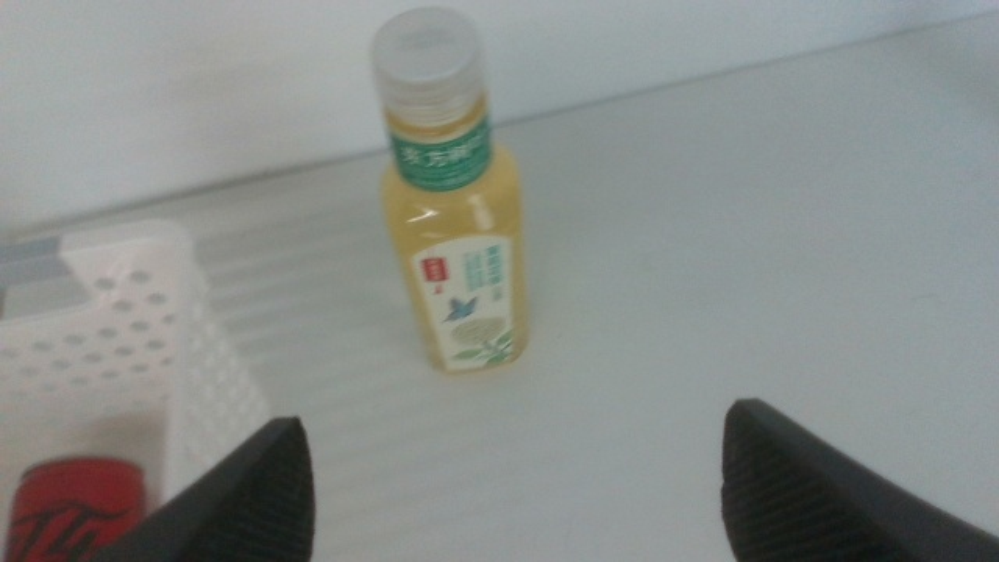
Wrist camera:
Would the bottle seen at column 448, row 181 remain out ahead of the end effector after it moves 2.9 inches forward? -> yes
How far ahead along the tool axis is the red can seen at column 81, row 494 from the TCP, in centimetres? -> roughly 17.0 centimetres
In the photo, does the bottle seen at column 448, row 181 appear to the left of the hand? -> yes
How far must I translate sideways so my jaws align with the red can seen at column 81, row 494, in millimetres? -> 197 millimetres left
